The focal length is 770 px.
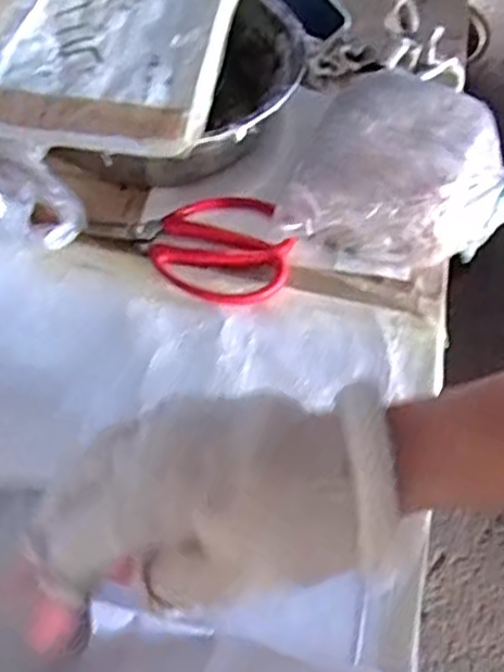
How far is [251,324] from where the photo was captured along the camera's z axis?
49.6 cm

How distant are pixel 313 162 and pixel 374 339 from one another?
0.126 meters

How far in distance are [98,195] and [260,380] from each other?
199 millimetres

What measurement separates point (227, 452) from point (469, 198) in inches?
11.92

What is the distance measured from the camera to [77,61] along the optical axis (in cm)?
52.2

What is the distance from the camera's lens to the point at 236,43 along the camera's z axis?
624mm

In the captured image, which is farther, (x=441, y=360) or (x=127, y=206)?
(x=127, y=206)

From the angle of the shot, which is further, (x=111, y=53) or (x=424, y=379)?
(x=111, y=53)

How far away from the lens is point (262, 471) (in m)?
0.271

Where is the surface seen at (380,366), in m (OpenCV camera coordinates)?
(0.081, 0.019, 0.482)

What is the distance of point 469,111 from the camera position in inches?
21.29

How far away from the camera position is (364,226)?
1.635 feet

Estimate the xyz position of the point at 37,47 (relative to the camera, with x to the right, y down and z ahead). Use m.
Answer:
(-0.148, -0.200, 0.521)

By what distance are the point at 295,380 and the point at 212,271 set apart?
0.097m

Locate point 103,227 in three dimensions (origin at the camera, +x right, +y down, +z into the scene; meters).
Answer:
(-0.103, -0.076, 0.530)

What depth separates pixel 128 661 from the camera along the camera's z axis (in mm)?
356

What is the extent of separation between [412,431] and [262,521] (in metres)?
0.061

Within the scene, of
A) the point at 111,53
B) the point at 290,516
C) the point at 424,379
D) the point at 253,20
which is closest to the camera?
the point at 290,516

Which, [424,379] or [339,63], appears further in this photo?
[339,63]

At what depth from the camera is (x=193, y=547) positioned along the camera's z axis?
27.4 cm

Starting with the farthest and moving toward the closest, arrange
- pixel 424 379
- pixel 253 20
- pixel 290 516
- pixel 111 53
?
pixel 253 20
pixel 111 53
pixel 424 379
pixel 290 516

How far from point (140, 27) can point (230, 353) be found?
0.254 m

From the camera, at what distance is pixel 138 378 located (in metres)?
0.480
